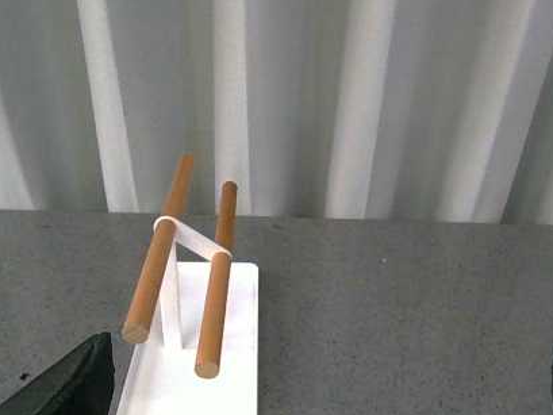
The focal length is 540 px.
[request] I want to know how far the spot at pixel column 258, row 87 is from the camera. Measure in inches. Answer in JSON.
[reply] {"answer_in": 24.4}
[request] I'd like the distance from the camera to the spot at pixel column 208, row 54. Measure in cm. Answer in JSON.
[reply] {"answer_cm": 62.4}
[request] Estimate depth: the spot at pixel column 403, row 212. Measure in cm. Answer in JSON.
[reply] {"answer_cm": 74.0}
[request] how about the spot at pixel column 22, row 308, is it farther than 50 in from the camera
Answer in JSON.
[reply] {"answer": false}
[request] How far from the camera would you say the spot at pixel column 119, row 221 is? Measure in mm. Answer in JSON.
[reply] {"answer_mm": 693}
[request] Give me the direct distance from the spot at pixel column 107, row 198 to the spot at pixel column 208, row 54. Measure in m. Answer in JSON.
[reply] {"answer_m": 0.236}
